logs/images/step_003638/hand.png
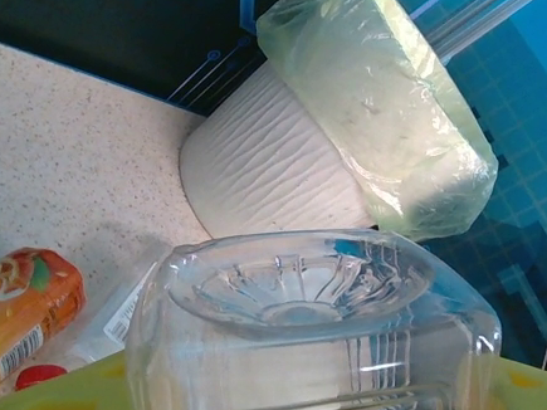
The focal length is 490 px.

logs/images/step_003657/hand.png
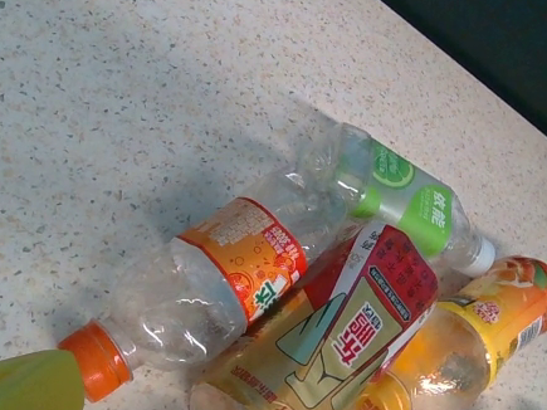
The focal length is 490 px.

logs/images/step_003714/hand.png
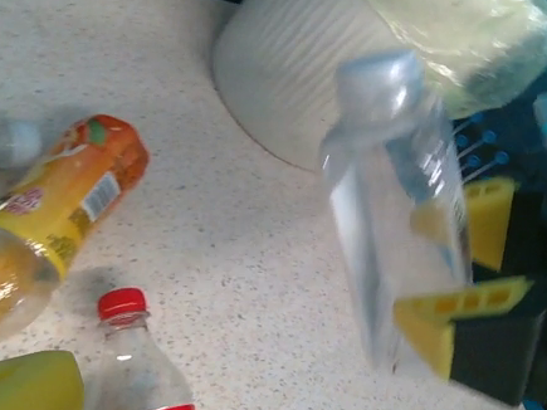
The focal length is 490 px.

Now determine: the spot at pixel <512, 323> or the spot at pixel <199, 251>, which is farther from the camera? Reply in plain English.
Of the spot at pixel <512, 323> and the spot at pixel <199, 251>, the camera is farther from the spot at pixel <199, 251>.

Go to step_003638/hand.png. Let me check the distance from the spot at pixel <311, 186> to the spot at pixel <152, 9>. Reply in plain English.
Taking depth into account, the spot at pixel <311, 186> and the spot at pixel <152, 9> are 0.26 m apart.

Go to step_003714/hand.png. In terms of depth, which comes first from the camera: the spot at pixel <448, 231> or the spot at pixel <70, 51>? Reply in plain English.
Depth-wise, of the spot at pixel <448, 231> and the spot at pixel <70, 51>, the nearer is the spot at pixel <448, 231>.

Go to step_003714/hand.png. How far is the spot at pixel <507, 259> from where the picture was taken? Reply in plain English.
The depth of the spot at pixel <507, 259> is 0.27 m.

